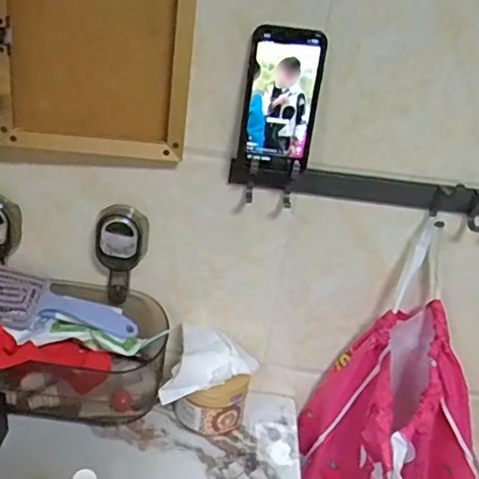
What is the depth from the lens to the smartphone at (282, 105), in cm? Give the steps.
Opposite edges: (292, 27), (272, 168)
Real span parallel to the image plane ~ 15.6 cm
Span in the image = sqrt((292 - 272)**2 + (168 - 27)**2) = 142 px
Focal length ~ 580 px
Depth = focal length * real span / span in the image = 580 * 15.6 / 142 = 63.7 cm
